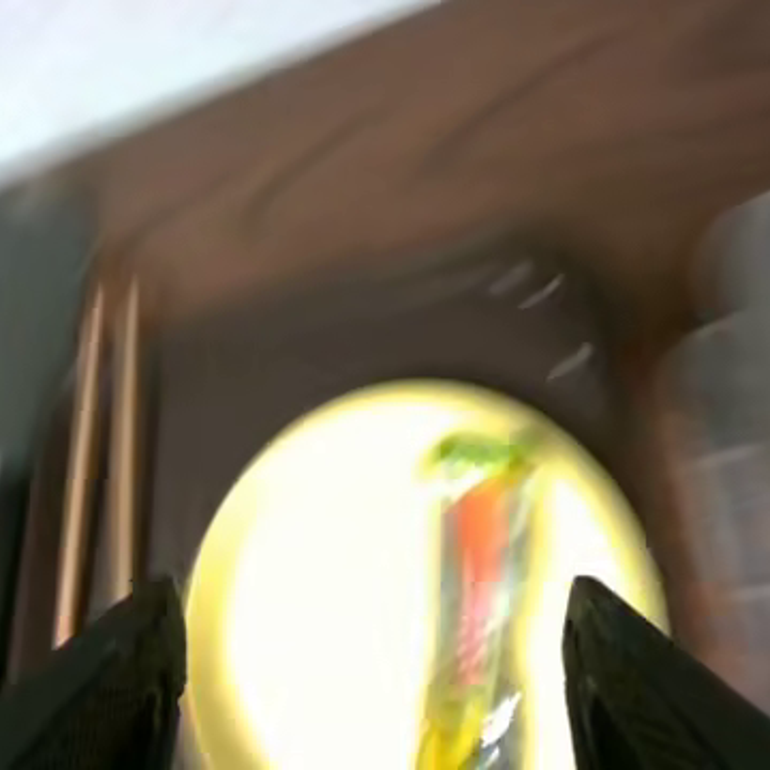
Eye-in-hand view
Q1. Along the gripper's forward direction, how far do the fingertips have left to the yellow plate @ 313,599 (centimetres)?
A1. About 15.2 cm.

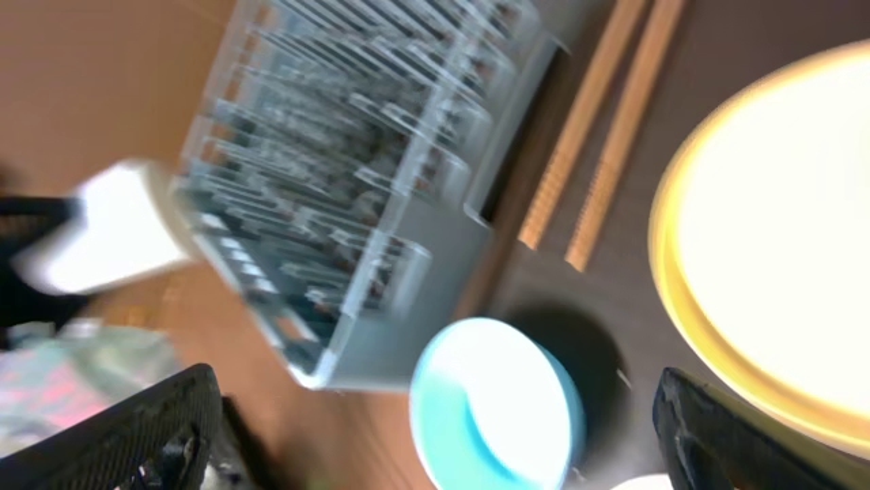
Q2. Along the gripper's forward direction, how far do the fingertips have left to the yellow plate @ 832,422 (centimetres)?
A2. About 7.6 cm.

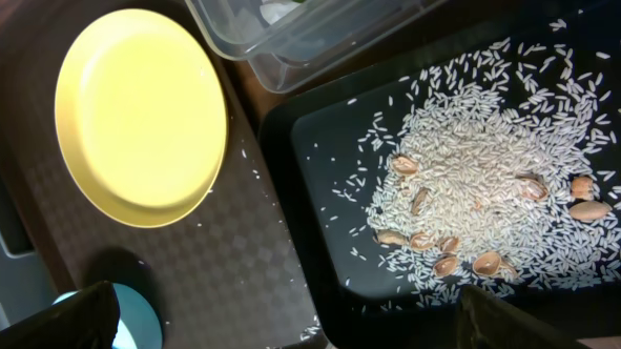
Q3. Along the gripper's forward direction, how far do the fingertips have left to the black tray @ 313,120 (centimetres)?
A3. About 18.4 cm.

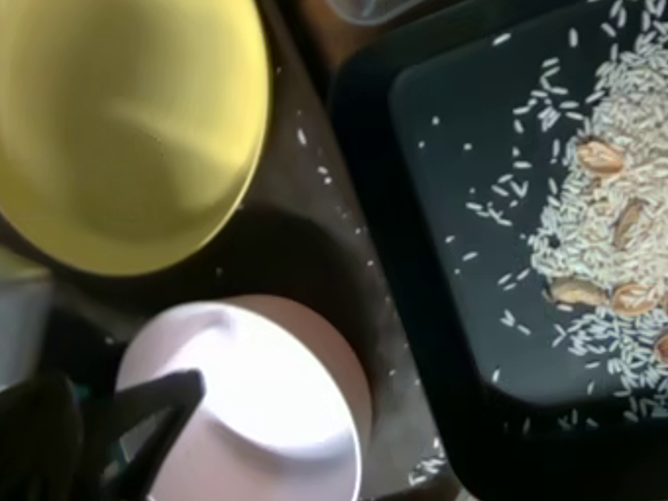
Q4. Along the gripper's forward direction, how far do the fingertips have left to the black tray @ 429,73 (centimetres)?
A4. About 18.5 cm.

